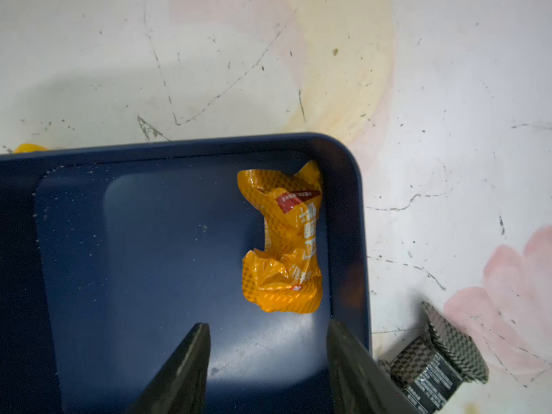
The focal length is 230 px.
estimated depth of the storage box at (x=135, y=250) (metres)	0.150
required lateral move for the storage box at (x=135, y=250)	left
lateral correction for the single orange packet at (x=282, y=243) (metres; use signs: + is right)	0.009
tool-frame up/down offset to the single orange packet at (x=282, y=243) (metres; positive means down)	-0.003
